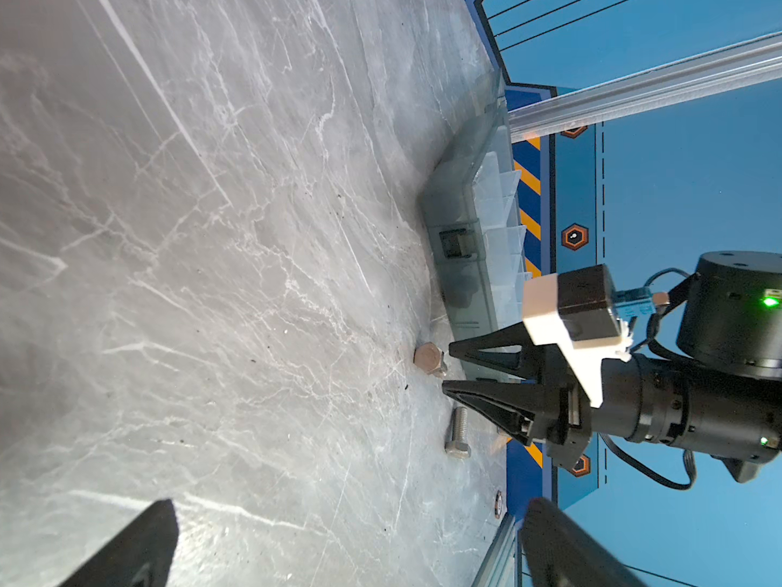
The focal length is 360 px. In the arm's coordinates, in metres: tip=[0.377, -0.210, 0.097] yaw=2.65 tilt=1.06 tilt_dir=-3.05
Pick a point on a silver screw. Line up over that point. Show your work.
Silver screw: at (456, 446)
Going straight down, the gripper lands at: (168, 460)
Offset right in the image ≈ 0.313 m
Offset up in the image ≈ -0.072 m (measured in the arm's xy plane; from this camera angle, the point appears above the landing spot)
Image right, in the arm's axes = (cos(yaw), sin(yaw)) = (cos(2.65), sin(2.65)) = (-0.882, 0.472)
Image up, in the arm's axes = (-sin(yaw), cos(yaw)) = (-0.472, -0.882)
Move = offset right × image right + offset up × image up = 0.313 × (-0.882, 0.472) + (-0.072) × (-0.472, -0.882) = (-0.242, 0.211) m
Goal = tip + move = (0.377, -0.210) + (-0.242, 0.211) = (0.135, 0.001) m
Distance to move = √((-0.242)² + 0.211²) = 0.321 m
Already lined up (within 0.02 m)? 0.321 ≥ 0.02, so no
